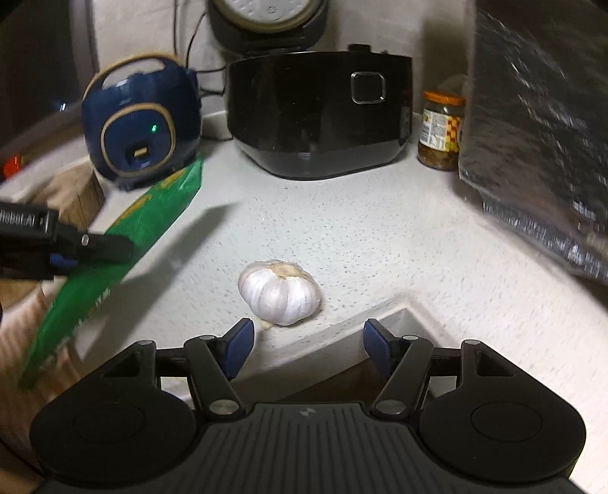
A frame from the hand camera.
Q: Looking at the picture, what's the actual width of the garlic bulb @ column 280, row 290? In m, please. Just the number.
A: 0.046
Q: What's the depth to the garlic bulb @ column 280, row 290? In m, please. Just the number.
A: 0.179
